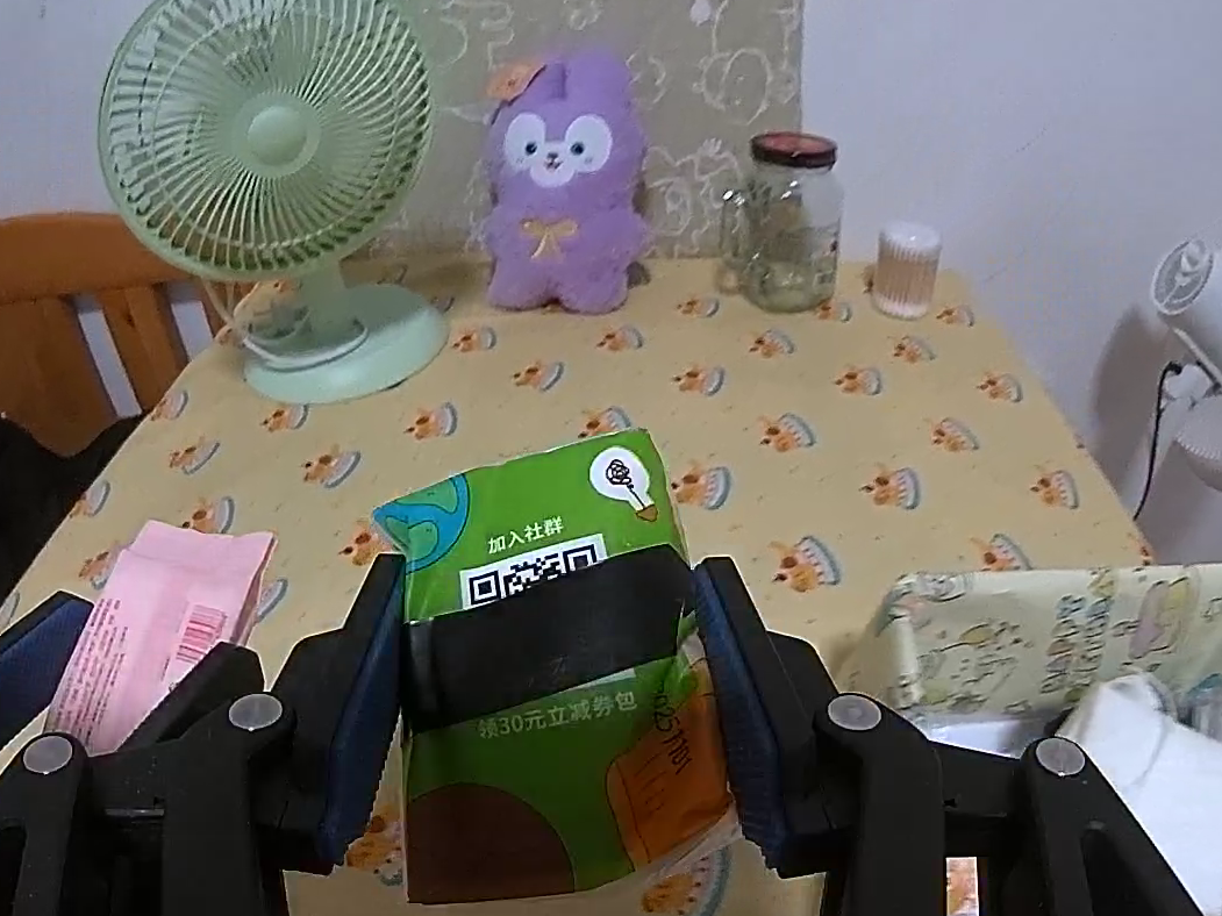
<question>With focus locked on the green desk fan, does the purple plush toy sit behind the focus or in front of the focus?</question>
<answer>behind the focus</answer>
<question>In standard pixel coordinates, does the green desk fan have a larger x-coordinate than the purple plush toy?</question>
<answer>no</answer>
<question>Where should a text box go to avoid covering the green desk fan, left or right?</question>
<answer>right</answer>
